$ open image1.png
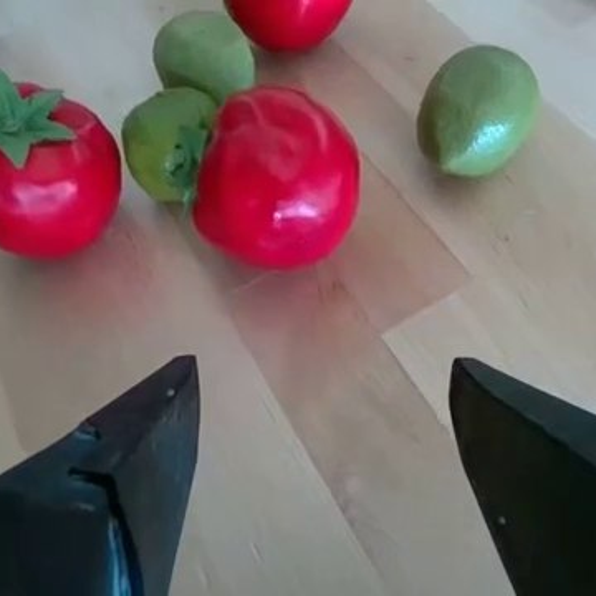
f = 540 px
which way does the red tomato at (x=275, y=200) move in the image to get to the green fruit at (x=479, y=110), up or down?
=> up
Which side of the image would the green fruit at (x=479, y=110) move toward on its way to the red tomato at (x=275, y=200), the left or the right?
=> left
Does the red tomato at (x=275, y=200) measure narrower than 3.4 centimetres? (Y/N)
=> N
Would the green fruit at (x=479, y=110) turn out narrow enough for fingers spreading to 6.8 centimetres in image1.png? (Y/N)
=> Y
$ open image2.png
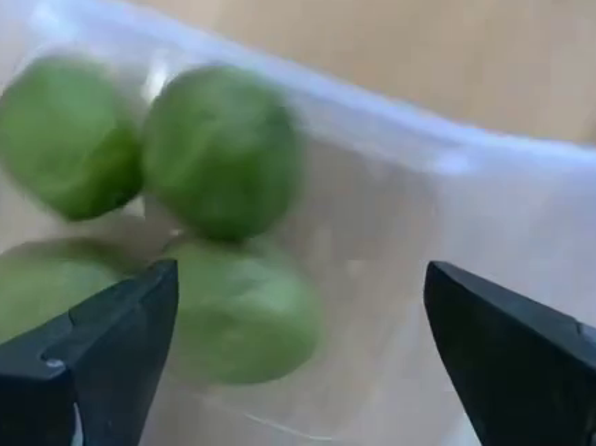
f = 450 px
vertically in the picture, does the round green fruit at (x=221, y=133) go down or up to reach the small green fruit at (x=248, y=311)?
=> down
